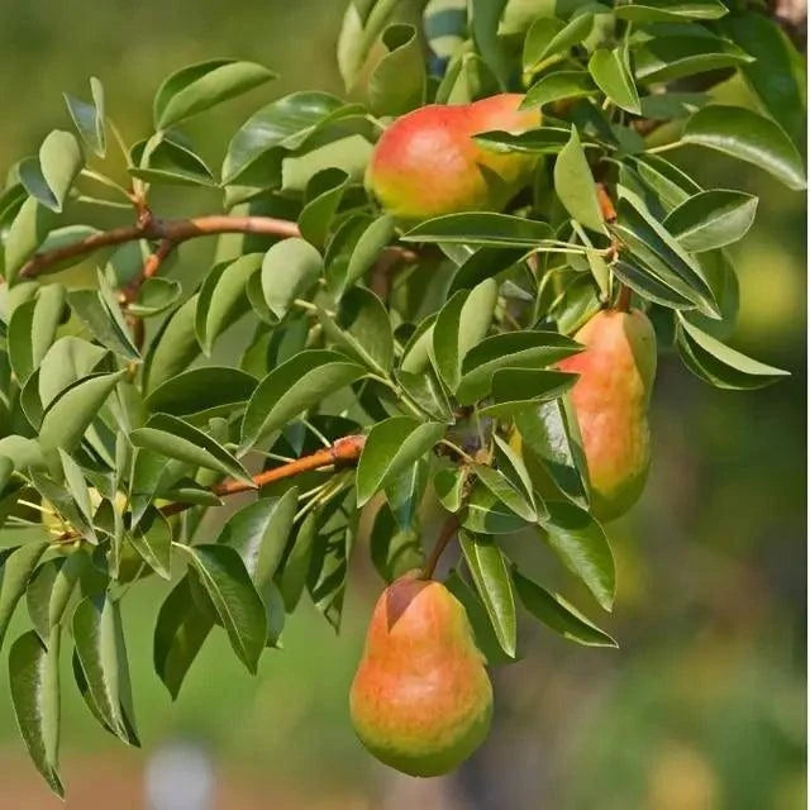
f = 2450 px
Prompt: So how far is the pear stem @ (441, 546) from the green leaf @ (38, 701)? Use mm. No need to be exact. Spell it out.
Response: One hundred ninety-two millimetres

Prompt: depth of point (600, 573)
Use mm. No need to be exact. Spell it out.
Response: One thousand seventy-four millimetres

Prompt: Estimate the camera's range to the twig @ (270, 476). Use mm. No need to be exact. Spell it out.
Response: One thousand ninety-one millimetres

